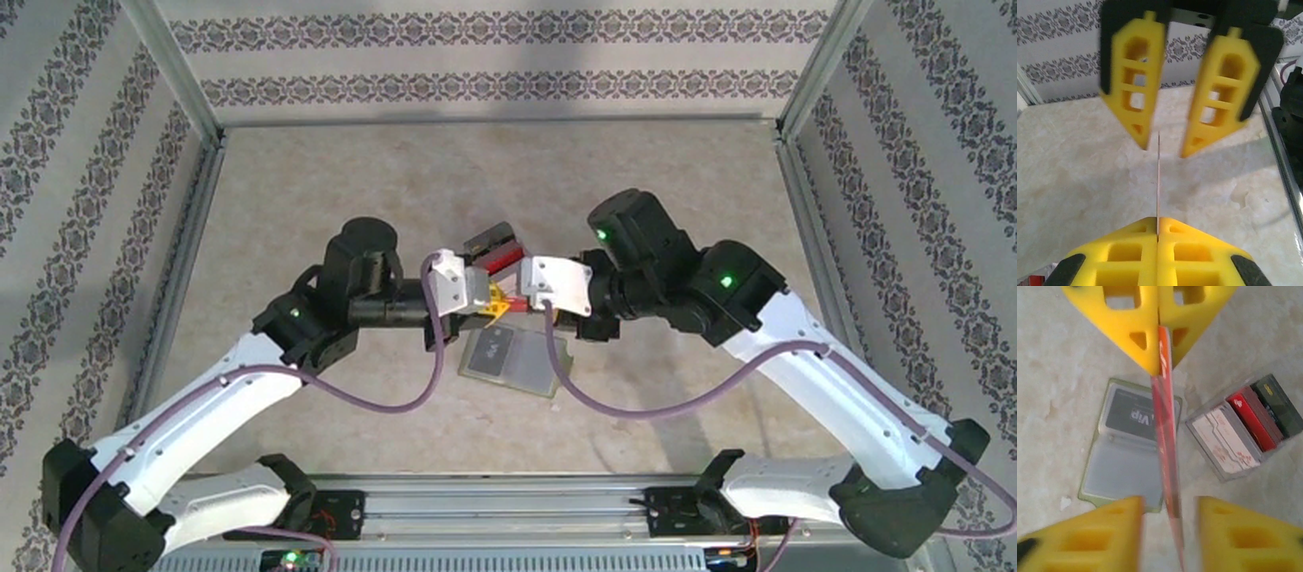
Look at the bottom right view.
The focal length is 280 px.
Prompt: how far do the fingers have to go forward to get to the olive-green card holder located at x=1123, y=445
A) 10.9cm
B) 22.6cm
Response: B)

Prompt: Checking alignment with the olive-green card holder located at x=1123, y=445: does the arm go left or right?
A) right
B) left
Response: B)

